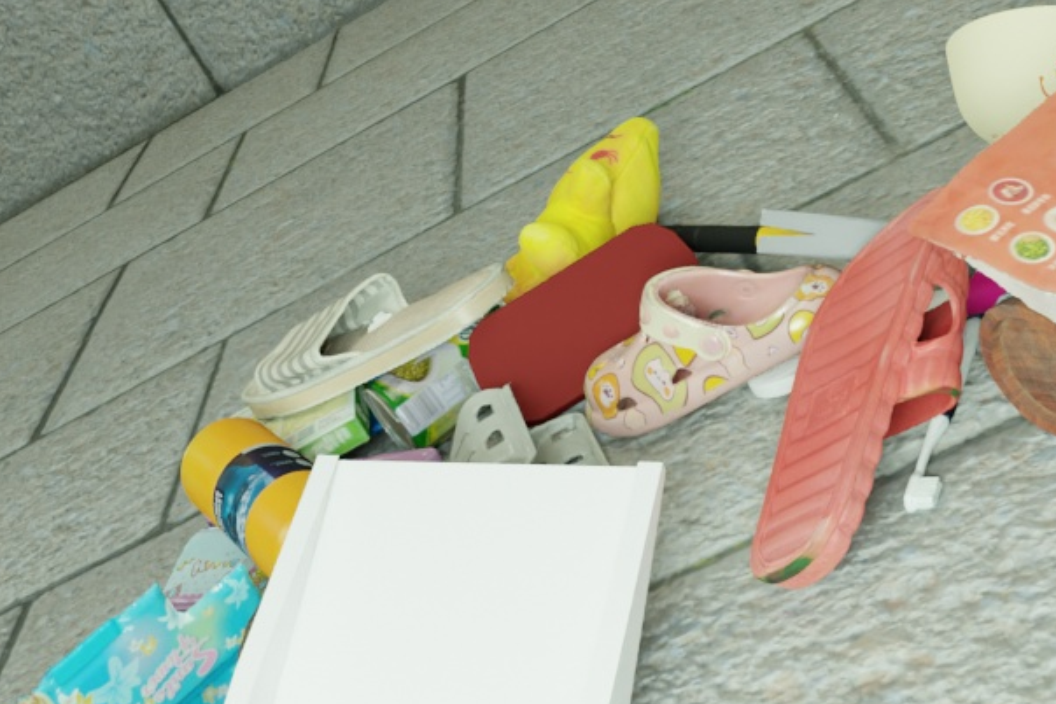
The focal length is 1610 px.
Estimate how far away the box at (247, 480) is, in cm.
115.3
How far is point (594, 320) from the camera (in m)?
1.100
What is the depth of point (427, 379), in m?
1.150
